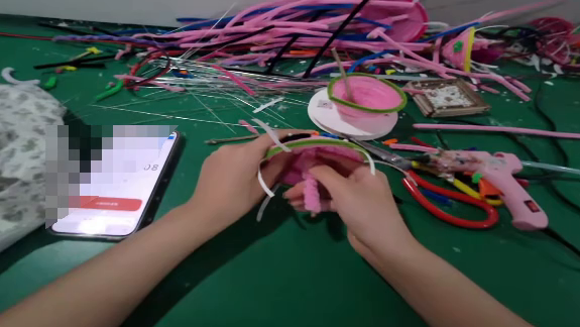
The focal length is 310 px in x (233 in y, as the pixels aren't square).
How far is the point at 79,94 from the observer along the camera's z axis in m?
0.40

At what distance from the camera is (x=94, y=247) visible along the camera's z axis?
0.936 feet

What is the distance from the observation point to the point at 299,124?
0.40 metres

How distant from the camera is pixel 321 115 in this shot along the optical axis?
0.40 metres

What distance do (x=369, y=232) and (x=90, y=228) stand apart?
238mm

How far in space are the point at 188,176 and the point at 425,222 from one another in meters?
0.25

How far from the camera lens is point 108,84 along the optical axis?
1.365 feet

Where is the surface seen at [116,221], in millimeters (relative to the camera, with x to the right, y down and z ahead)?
(-154, 66, 291)

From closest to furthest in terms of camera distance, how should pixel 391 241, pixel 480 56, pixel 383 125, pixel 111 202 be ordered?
pixel 391 241 → pixel 111 202 → pixel 383 125 → pixel 480 56

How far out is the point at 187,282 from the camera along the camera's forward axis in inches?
10.71

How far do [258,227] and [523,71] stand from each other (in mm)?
605

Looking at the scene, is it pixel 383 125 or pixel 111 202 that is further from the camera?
pixel 383 125

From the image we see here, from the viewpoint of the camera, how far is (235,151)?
0.27m

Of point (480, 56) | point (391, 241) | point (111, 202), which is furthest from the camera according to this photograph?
point (480, 56)

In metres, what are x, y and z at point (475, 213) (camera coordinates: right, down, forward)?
(0.193, 0.066, 0.336)

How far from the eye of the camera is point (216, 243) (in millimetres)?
295

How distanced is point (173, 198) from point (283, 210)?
0.11 m

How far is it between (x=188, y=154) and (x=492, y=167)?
333 mm

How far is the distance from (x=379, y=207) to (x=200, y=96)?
1.003 ft

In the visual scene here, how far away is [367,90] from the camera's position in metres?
0.42

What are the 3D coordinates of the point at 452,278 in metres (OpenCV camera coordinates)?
(0.111, 0.102, 0.229)

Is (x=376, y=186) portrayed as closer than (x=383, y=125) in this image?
Yes
